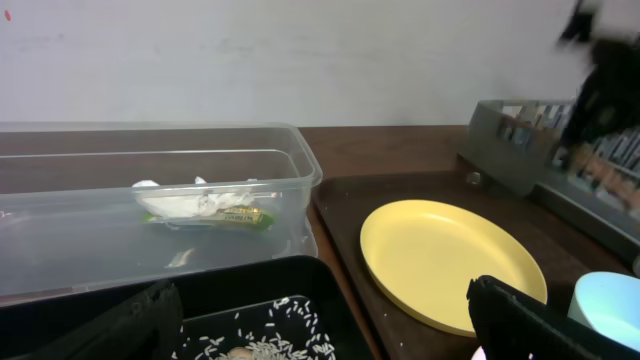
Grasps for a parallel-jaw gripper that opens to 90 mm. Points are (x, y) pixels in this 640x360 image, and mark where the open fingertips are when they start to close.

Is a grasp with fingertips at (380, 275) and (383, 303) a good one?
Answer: No

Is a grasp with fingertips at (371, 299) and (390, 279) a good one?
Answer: Yes

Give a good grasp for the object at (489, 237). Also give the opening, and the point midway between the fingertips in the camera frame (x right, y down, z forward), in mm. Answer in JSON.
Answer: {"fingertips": [[352, 277], [388, 269]], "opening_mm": 40, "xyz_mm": [47, 91, 318]}

